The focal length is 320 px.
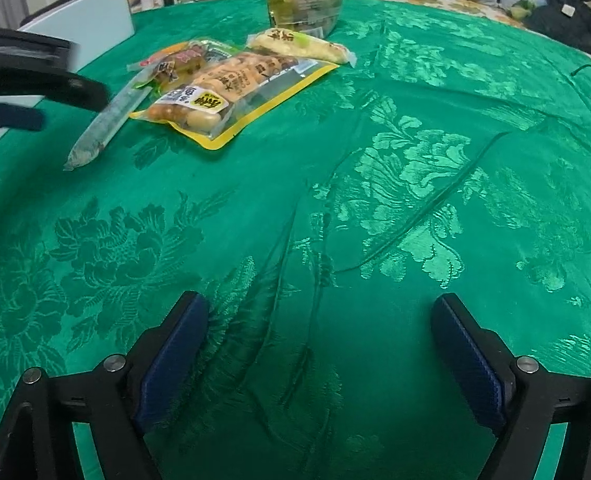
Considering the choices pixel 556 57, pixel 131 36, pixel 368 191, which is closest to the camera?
pixel 368 191

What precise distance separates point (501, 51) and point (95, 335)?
0.48 metres

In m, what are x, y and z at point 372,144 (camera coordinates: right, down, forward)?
(0.045, -0.056, 0.182)

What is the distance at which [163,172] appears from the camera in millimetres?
178

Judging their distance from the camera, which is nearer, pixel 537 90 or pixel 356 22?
pixel 537 90

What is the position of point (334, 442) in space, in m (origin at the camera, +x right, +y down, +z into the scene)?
(0.012, 0.071, 0.095)

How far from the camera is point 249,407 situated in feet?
0.34

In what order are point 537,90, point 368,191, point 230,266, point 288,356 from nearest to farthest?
point 288,356
point 230,266
point 368,191
point 537,90

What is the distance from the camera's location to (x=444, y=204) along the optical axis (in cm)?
15.1

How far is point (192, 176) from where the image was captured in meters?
0.17

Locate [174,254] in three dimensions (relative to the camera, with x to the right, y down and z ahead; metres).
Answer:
(-0.057, 0.008, 0.144)

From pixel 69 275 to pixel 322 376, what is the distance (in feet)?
0.44

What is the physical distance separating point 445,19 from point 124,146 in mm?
484

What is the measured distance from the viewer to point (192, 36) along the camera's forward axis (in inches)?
13.62

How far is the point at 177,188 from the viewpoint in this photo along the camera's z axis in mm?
170

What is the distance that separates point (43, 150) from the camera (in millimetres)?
213

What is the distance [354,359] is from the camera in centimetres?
11.2

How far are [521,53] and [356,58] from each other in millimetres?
265

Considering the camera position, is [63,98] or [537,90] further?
[537,90]

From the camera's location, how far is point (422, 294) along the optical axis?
125mm

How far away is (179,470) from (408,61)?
13.31 inches

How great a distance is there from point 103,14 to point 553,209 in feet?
1.88

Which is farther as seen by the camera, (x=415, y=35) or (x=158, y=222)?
(x=415, y=35)
